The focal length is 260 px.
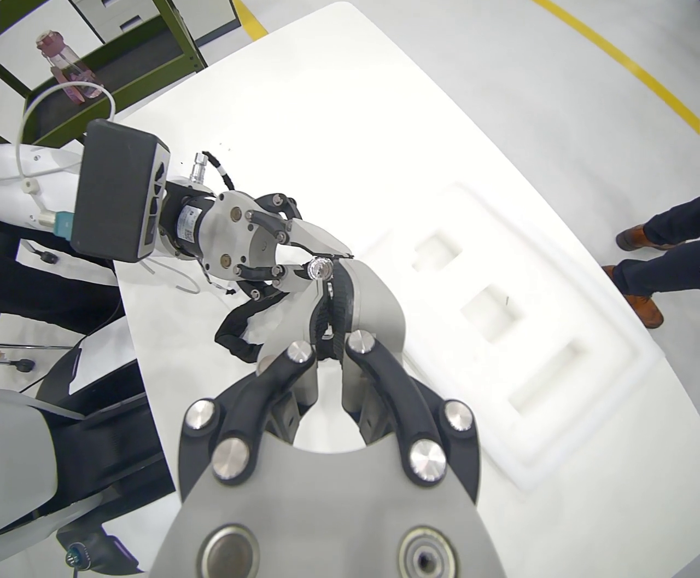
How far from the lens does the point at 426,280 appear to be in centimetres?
29.6

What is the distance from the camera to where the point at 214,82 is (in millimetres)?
483

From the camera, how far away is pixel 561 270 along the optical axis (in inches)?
10.50

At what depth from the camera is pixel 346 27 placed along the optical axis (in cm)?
45.9

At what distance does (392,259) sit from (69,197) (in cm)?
32.3

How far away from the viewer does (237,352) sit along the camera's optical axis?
324mm

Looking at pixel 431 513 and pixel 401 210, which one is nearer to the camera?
pixel 431 513

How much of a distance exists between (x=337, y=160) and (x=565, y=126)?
124.7cm

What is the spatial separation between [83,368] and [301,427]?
67.8cm

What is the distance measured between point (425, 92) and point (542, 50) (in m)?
1.40

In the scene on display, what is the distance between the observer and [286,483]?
55mm

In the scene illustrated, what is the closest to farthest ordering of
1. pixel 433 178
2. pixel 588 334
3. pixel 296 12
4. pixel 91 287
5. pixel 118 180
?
pixel 118 180 < pixel 588 334 < pixel 433 178 < pixel 91 287 < pixel 296 12

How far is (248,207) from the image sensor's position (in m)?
0.20

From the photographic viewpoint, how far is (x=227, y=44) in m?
1.48

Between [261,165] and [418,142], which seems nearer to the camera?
[418,142]

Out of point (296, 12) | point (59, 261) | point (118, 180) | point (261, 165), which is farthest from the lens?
point (296, 12)

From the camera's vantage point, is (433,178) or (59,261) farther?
(59,261)

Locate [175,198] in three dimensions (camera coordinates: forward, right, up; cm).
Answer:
(21.7, -13.5, 7.0)

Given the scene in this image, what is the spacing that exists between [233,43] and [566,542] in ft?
7.42

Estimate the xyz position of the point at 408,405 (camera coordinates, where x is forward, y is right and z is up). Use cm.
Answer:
(6.9, 1.9, -3.3)

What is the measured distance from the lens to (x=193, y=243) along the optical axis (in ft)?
0.72

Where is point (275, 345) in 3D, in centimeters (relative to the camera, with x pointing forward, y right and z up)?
(9.0, -2.1, -2.2)

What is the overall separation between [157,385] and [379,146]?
1.523ft
